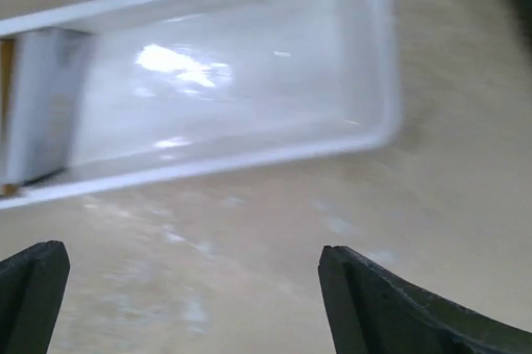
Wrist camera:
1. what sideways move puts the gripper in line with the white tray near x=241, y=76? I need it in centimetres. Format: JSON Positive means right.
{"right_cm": 2.4}
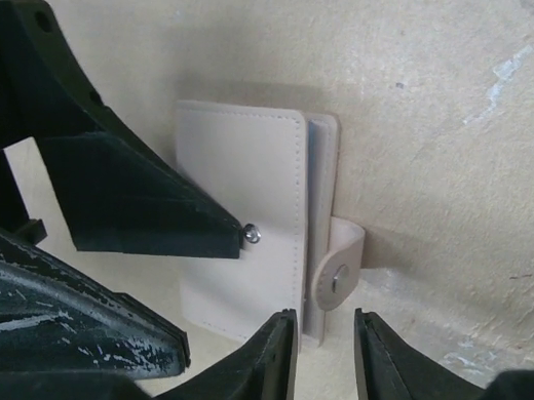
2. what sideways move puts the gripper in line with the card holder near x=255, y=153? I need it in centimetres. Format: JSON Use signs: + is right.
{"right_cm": -2.8}
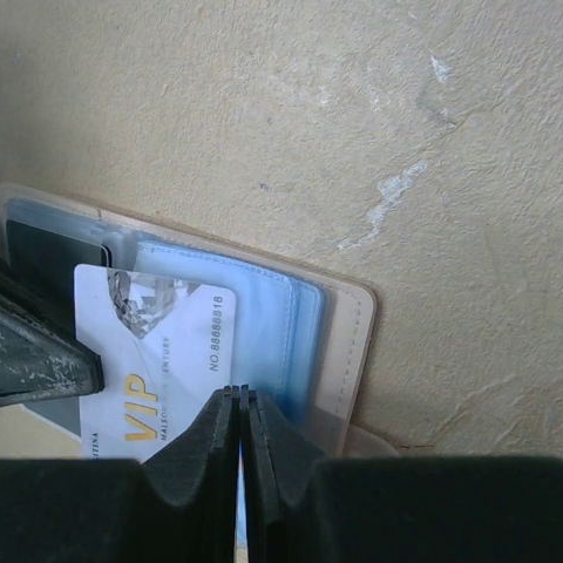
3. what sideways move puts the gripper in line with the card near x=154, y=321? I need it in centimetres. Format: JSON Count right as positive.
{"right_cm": -2.8}
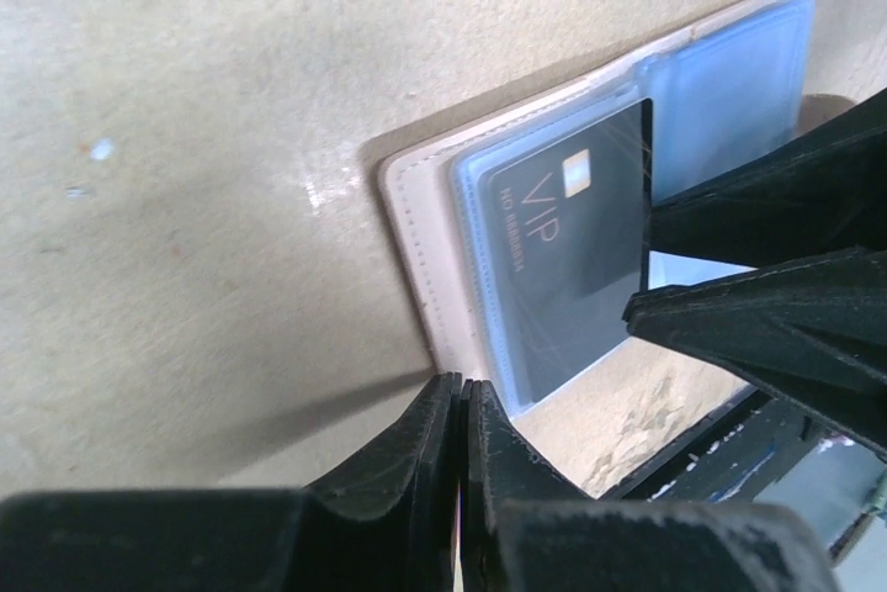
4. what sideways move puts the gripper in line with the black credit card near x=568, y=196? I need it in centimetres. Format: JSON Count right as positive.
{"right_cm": 2.9}
